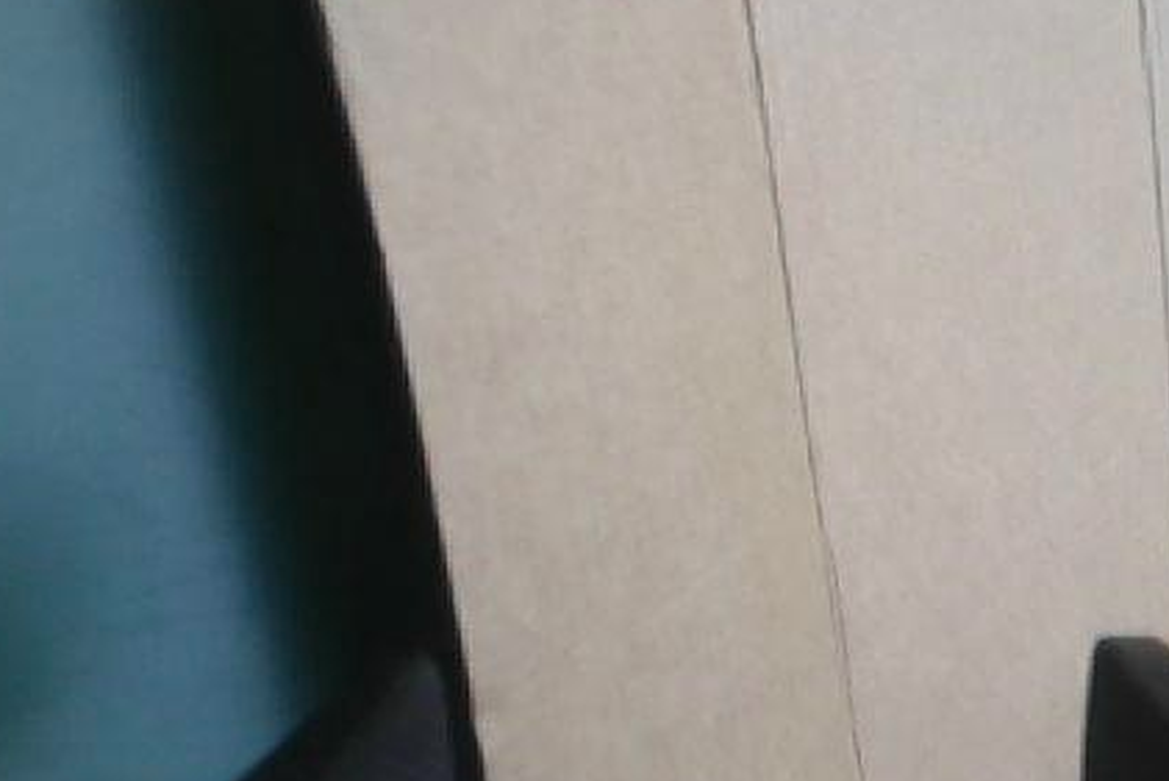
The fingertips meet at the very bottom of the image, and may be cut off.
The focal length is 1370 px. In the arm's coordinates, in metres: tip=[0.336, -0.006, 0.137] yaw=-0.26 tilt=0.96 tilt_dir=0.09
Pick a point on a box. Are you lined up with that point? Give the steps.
Box: pixel (987, 287)
Where the gripper would land if lowered straight down: (292, 642)
Offset right in the picture: about 0.171 m
Offset up in the picture: about 0.037 m
Picture right, in the arm's axes = (cos(yaw), sin(yaw)) = (cos(-0.26), sin(-0.26)) = (0.966, -0.257)
Picture up, in the arm's axes = (-sin(yaw), cos(yaw)) = (0.257, 0.966)
Move = offset right * picture right + offset up * picture up = 0.171 * (0.966, -0.257) + 0.037 * (0.257, 0.966) = (0.175, -0.008) m
Target = tip + move = (0.336, -0.006) + (0.175, -0.008) = (0.511, -0.014) m
Distance to move = sqrt(0.175^2 + (-0.008)^2) = 0.175 m
Lined up (within 0.02 m)? 0.175 >= 0.02, so no
